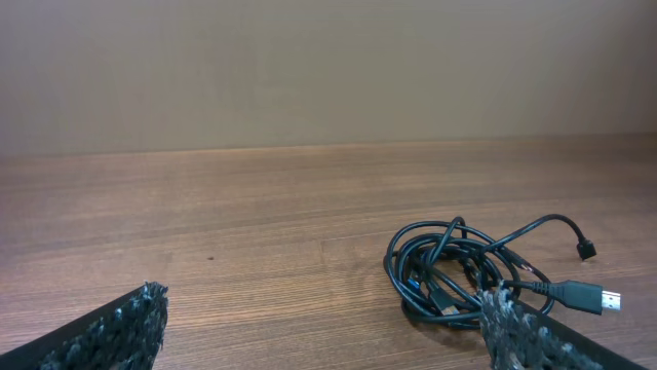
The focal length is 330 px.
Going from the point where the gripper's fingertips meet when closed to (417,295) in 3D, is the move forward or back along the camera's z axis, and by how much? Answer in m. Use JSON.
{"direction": "forward", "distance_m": 0.192}

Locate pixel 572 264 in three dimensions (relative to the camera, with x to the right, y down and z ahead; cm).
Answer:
(27.3, 8.8, 37.0)

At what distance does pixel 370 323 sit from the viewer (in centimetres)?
29.5

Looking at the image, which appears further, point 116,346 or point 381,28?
point 381,28

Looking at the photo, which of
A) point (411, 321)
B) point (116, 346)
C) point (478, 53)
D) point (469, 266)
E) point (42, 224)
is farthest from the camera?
point (478, 53)

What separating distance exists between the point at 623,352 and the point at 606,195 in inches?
12.34

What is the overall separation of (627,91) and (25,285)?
1052 millimetres

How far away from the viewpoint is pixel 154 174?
20.39 inches

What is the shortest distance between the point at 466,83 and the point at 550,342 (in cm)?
64.6

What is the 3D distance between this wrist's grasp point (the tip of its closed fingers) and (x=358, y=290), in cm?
24.4

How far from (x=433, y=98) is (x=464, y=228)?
0.354m

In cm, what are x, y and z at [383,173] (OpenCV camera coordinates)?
(8.8, -2.1, 54.3)

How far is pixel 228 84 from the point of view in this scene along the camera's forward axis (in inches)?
22.02

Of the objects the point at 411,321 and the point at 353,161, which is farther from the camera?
the point at 353,161

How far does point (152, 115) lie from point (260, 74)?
0.196 metres

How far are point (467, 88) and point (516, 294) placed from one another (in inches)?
17.43

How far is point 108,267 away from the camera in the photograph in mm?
341

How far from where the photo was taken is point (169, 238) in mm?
384

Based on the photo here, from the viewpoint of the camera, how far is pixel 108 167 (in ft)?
1.748

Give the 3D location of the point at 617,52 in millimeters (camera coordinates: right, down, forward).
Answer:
(573, -265, 655)

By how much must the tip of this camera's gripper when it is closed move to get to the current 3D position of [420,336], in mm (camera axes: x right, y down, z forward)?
(79, 95, 189)

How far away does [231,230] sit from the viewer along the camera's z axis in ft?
1.317

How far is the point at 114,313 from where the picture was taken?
73 mm

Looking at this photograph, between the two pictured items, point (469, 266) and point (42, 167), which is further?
point (42, 167)

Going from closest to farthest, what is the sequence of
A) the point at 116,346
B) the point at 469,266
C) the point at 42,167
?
the point at 116,346 < the point at 469,266 < the point at 42,167

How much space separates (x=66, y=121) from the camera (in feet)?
1.779

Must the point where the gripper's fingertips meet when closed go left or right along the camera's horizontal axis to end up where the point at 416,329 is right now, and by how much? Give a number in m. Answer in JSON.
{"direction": "right", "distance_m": 0.077}
